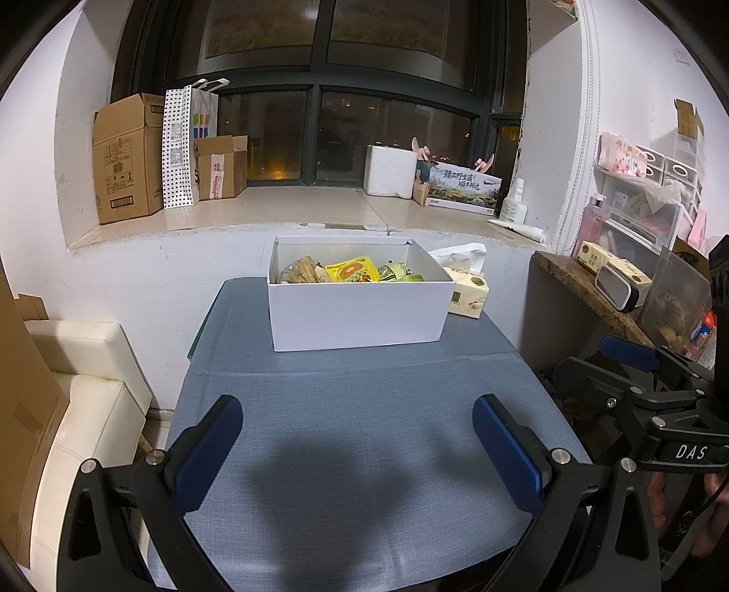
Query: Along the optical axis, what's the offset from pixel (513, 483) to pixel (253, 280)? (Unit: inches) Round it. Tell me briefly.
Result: Something like 21 inches.
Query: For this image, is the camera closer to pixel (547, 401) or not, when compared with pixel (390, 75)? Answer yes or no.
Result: Yes
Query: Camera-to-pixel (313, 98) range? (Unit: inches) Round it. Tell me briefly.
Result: That's 32 inches.
